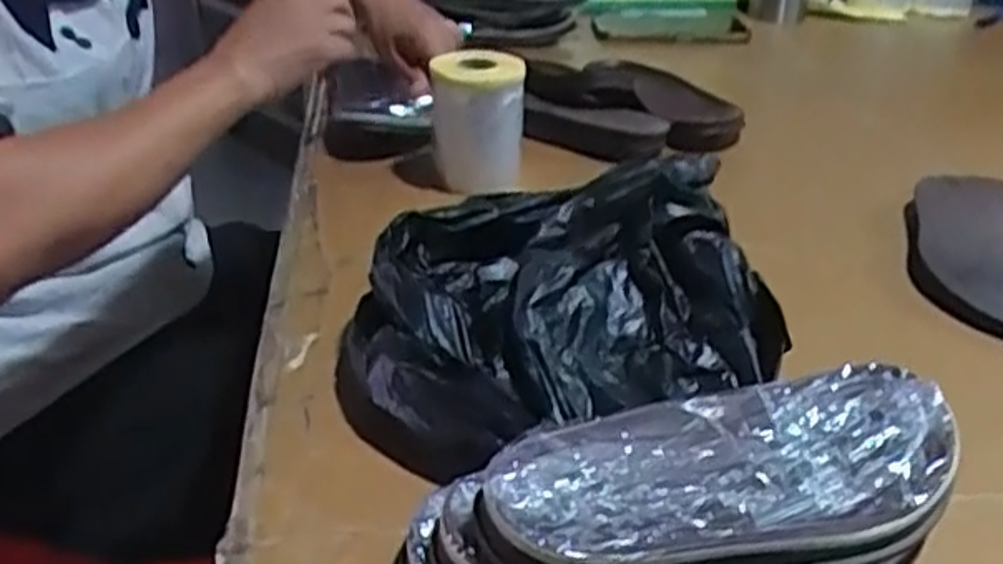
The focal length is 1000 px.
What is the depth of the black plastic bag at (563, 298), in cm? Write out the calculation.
Endpoints: (338, 405), (756, 272)
True size ~ 21.8 cm
Size in pixels = sqrt((756 - 338)**2 + (405 - 272)**2) = 439 px
Distance = focal length * true size / size in pixels = 1000 * 21.8 / 439 = 49.7 cm
